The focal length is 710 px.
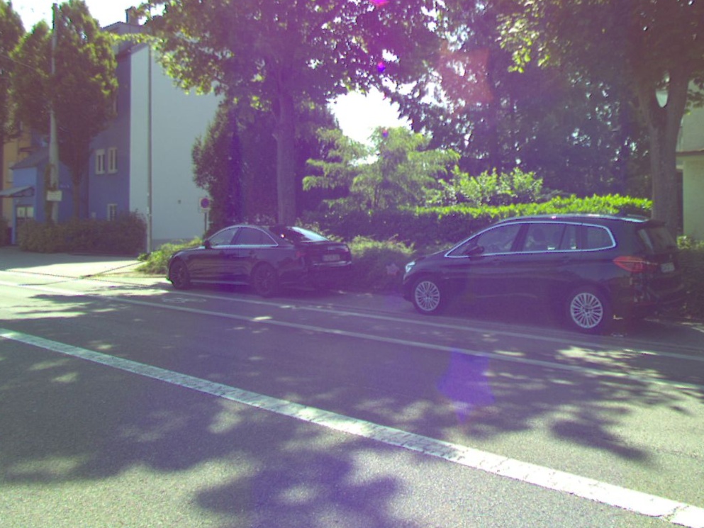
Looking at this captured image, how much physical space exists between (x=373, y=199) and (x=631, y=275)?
15.1m

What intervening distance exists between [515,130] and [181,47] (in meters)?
19.4

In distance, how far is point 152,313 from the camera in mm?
11917

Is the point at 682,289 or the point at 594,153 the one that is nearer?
the point at 682,289

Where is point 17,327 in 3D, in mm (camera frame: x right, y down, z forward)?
(-4479, 816, 9801)

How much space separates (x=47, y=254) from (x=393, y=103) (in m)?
17.2

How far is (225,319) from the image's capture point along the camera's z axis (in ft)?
36.4

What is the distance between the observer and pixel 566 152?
115 feet

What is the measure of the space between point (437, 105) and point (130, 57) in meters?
15.7

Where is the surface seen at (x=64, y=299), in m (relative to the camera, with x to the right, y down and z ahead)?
(-5.64, 0.65, 14.30)

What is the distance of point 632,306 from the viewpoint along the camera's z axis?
935 cm

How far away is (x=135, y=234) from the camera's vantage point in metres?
33.4

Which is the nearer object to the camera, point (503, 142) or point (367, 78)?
point (367, 78)

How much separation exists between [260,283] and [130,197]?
21.5m

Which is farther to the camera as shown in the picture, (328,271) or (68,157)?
(68,157)

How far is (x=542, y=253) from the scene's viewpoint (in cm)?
1031

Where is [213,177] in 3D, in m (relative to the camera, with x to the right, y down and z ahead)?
(-4.87, -2.99, 25.09)

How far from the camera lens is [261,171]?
78.6 ft

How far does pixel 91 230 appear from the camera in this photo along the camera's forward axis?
104 ft

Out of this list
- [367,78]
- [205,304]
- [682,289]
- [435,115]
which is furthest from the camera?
[435,115]

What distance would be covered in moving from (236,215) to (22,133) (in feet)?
63.1

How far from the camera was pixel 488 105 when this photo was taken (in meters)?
34.0

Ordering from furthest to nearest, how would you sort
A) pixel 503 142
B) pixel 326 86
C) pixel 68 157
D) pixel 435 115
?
pixel 503 142 → pixel 435 115 → pixel 68 157 → pixel 326 86
